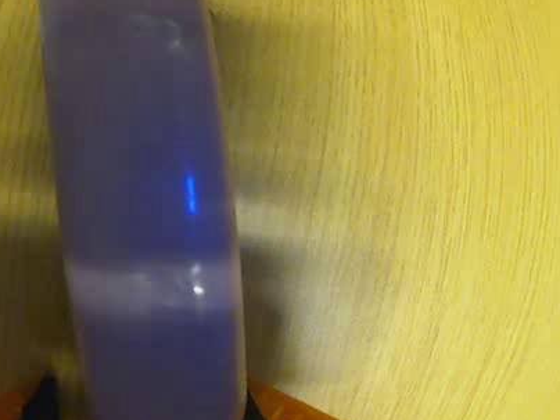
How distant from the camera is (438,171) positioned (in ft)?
0.503

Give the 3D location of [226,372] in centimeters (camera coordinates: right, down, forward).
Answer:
(-1.1, 4.5, 10.2)

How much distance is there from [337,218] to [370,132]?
0.034m

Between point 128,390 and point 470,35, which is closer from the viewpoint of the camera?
point 128,390

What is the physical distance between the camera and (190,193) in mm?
94

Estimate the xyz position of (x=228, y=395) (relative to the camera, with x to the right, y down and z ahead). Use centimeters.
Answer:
(-1.0, 5.3, 10.3)

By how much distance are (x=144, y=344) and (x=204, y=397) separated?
2.3 cm

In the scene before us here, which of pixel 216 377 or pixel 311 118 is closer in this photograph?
pixel 216 377

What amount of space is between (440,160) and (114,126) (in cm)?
11.4

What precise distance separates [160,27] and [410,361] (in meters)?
0.151

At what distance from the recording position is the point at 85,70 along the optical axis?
0.282ft

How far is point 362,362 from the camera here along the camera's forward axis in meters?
0.151

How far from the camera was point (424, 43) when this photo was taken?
15.0 cm

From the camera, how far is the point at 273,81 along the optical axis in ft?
0.440

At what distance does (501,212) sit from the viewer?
0.537ft

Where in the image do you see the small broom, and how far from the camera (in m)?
(143,204), 0.090 m

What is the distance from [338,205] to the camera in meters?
0.143
